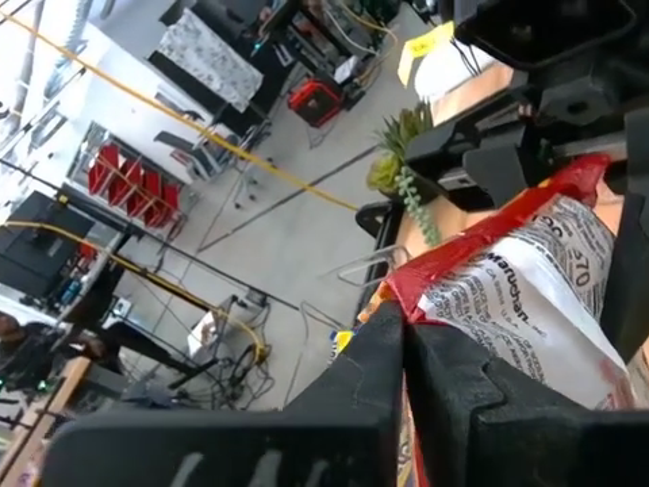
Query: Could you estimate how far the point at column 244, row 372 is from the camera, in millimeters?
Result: Approximately 2619 millimeters
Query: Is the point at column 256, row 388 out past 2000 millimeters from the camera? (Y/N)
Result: Y
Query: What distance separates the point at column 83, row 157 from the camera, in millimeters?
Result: Approximately 4875 millimeters
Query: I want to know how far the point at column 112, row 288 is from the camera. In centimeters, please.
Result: Approximately 278.8 centimeters
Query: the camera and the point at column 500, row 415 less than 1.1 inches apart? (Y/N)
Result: N
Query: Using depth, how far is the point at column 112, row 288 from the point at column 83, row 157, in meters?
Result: Approximately 2.718 meters
